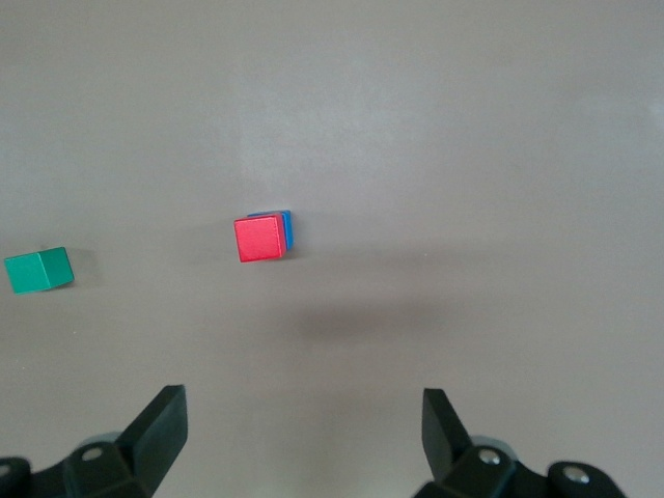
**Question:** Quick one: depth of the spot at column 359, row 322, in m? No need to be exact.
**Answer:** 0.57

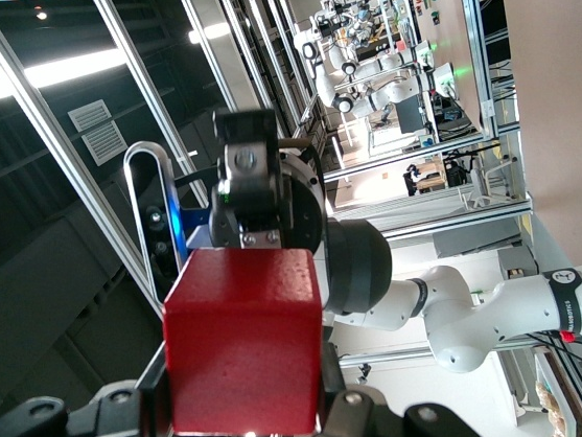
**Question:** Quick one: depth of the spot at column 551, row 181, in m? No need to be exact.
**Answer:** 1.18

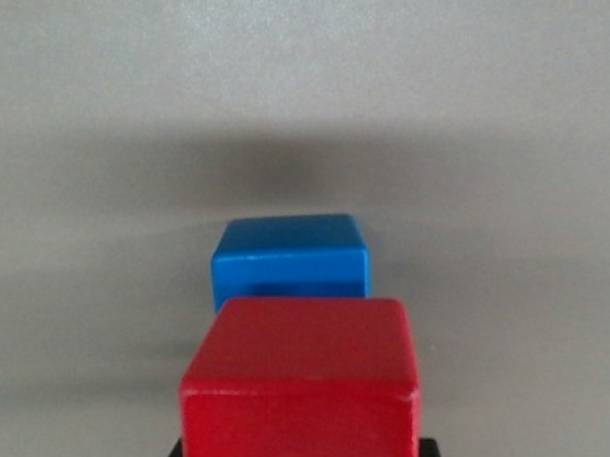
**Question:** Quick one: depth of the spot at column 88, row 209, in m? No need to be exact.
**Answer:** 0.23

